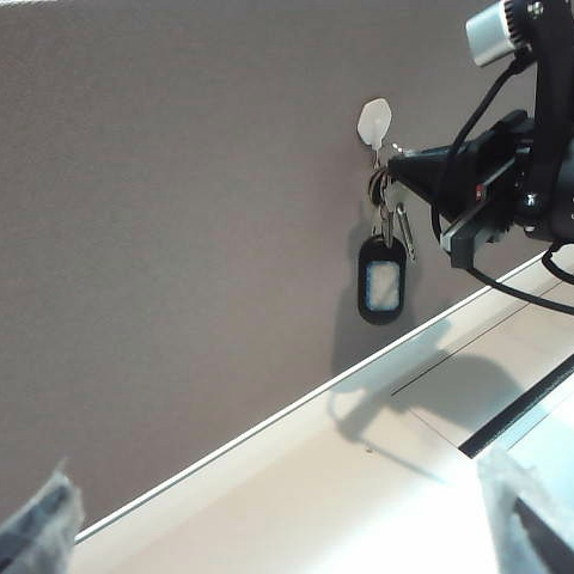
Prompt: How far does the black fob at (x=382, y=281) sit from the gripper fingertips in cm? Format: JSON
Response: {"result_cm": 35.3}

